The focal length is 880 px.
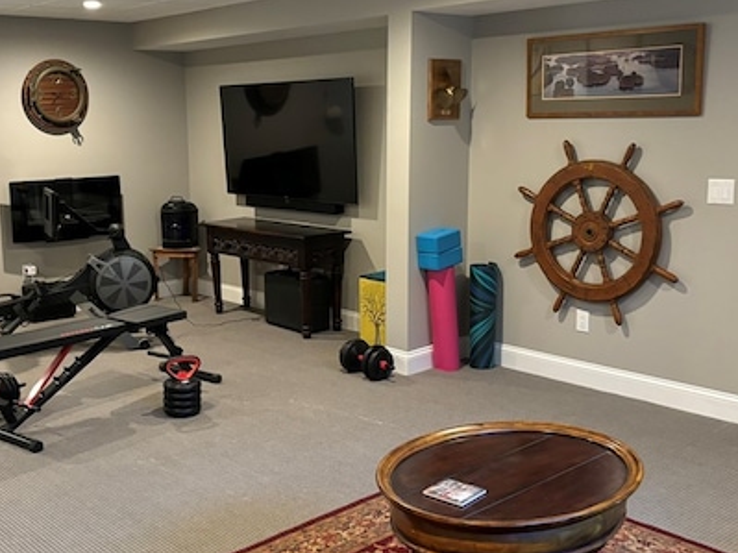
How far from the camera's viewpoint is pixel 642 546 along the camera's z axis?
3340mm

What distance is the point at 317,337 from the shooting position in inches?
250

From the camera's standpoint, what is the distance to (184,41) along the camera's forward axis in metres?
6.68

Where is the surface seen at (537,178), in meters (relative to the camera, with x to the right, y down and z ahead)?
(0.98, -0.58, 5.32)

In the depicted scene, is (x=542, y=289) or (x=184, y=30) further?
(x=184, y=30)

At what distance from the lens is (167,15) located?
6.64m

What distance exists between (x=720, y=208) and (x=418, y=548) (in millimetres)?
2992

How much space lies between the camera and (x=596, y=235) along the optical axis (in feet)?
16.4

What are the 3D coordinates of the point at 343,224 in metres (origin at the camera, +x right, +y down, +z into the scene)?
(-0.20, -0.38, 6.50)

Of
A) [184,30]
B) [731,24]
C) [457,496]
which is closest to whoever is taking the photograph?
[457,496]

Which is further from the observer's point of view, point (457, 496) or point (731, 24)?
point (731, 24)

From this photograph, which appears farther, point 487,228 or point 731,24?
point 487,228

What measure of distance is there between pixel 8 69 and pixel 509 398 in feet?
14.6

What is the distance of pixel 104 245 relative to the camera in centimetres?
720

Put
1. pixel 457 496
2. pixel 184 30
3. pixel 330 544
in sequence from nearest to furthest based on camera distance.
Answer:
pixel 457 496
pixel 330 544
pixel 184 30

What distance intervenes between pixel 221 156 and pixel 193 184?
0.52 meters

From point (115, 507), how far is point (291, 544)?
31.8 inches

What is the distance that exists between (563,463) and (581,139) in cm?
285

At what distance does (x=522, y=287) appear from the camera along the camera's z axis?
5496mm

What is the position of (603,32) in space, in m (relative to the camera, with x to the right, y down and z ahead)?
(1.25, -1.31, 4.87)

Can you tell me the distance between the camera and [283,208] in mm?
6890

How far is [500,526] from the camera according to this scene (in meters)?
2.20

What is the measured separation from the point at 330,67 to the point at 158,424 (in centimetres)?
306
